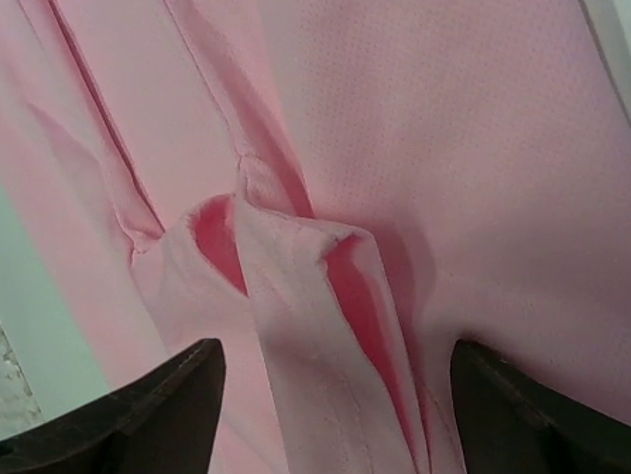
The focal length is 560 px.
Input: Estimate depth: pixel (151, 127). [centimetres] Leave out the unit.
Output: 19
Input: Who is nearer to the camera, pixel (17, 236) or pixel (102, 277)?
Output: pixel (102, 277)
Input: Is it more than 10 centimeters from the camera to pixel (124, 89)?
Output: Yes
